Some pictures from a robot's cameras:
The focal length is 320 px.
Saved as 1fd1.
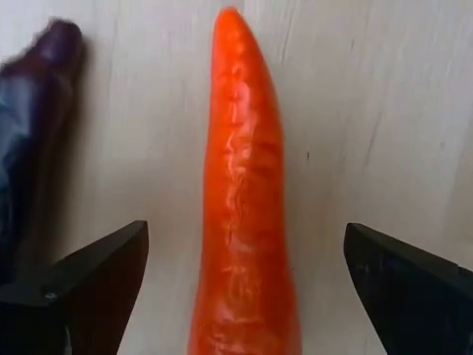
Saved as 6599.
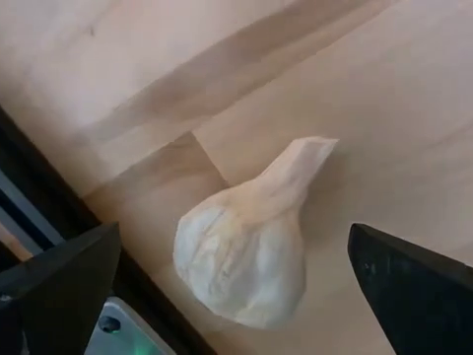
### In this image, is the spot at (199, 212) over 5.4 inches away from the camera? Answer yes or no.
No

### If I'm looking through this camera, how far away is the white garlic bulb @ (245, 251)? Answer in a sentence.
The white garlic bulb @ (245, 251) appears at a camera distance of 3.7 inches.

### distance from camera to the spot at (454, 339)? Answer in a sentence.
The distance between the lens and the spot at (454, 339) is 2.8 inches.

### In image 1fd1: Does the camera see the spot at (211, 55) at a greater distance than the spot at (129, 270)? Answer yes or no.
Yes

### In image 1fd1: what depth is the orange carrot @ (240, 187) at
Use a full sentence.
The camera's distance to the orange carrot @ (240, 187) comes out to 3.9 inches.

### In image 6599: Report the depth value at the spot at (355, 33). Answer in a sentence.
The z-distance from the camera to the spot at (355, 33) is 4.1 inches.

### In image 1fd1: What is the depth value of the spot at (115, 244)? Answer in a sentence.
From where the picture was taken, the spot at (115, 244) is about 3.3 inches away.

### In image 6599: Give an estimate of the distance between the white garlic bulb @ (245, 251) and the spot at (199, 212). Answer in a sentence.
The real-world distance between the white garlic bulb @ (245, 251) and the spot at (199, 212) is approximately 0.9 inches.

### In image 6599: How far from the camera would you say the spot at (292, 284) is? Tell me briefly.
The depth of the spot at (292, 284) is 3.8 inches.

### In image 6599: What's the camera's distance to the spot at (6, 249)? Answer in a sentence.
The spot at (6, 249) lies at roughly 5.5 inches from the camera.

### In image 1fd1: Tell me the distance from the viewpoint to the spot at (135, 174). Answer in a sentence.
Relative to the camera, the spot at (135, 174) sits at a depth of 4.8 inches.

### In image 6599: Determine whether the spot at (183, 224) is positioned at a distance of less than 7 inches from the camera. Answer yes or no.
Yes

